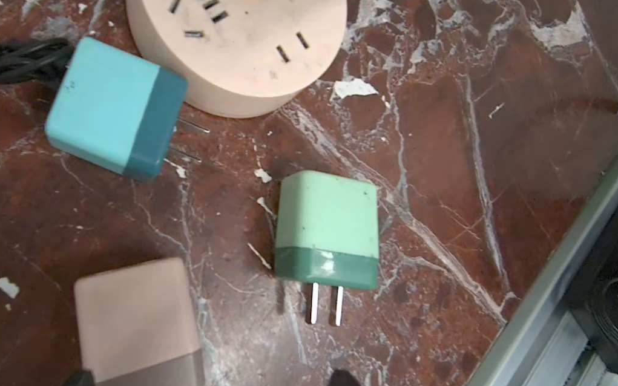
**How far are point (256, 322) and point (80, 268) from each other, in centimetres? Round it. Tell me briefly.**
A string stretched from point (256, 322) to point (80, 268) would measure 8 centimetres.

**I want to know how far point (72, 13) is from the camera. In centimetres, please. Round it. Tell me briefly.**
Looking through the camera, point (72, 13) is about 16 centimetres away.

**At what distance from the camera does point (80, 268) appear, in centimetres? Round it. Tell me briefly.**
The estimated depth of point (80, 268) from the camera is 15 centimetres.

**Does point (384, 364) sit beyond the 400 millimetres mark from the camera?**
no

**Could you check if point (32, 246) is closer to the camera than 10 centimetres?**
no

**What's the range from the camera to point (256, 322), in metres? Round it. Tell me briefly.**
From the lens, point (256, 322) is about 0.19 metres away.

